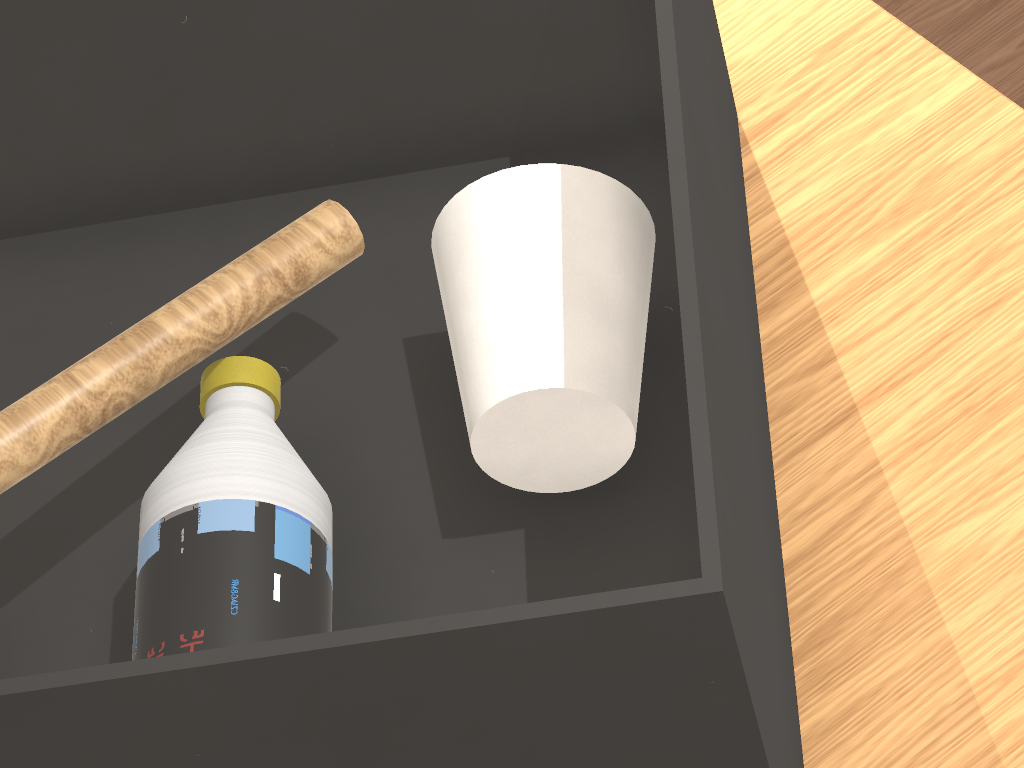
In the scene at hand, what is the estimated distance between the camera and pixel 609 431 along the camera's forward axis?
47.09 inches

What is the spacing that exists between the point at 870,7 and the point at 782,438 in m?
0.225

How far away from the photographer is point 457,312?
4.004ft

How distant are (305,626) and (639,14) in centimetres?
29.3

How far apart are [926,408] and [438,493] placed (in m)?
0.184

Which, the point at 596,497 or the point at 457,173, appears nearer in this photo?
the point at 596,497

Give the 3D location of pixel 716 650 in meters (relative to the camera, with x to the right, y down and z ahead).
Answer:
(0.058, 0.075, 0.945)

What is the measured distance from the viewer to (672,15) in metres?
1.073

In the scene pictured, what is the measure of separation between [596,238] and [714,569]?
308mm

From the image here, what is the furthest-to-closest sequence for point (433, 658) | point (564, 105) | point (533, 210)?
1. point (564, 105)
2. point (533, 210)
3. point (433, 658)

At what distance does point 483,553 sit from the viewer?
1.228 m

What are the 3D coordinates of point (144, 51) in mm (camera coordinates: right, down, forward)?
(-143, -130, 1305)

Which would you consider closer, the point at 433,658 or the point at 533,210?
the point at 433,658

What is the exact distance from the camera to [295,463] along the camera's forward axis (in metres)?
1.202

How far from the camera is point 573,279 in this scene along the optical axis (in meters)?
1.204

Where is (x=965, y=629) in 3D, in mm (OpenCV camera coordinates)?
(158, 86, 1167)

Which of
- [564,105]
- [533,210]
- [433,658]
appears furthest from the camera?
[564,105]

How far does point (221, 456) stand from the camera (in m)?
1.190

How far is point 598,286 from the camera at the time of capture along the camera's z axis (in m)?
1.206

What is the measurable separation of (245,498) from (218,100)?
21.3 cm

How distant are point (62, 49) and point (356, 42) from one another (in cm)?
11.4

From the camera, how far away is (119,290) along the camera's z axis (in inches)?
53.20
